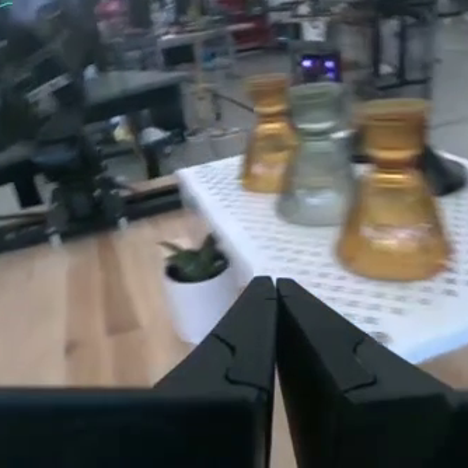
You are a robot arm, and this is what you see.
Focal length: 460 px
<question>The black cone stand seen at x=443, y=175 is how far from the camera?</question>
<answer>Around 0.346 meters</answer>
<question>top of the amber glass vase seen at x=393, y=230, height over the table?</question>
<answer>Around 0.244 meters</answer>
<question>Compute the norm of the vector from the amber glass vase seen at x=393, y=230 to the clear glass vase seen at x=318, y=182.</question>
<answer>Around 0.082 meters</answer>
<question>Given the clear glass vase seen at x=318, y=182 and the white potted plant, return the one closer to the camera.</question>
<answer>The clear glass vase</answer>
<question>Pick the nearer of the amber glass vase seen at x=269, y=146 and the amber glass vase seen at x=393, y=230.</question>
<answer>The amber glass vase seen at x=393, y=230</answer>
